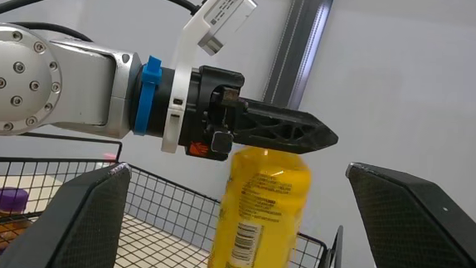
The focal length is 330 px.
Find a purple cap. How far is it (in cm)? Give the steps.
Position in the image: (11, 200)
Edges: (9, 211), (13, 188)
Apparent size = √((13 − 9)² + (211 − 188)²) = 23 px
Real size ≈ 2.7 cm
Distance = focal length × real size / apparent size = 330 × 2.7 / 23 = 38.7 cm
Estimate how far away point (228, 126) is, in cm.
19.9
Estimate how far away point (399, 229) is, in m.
0.076
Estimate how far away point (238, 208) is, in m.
0.225
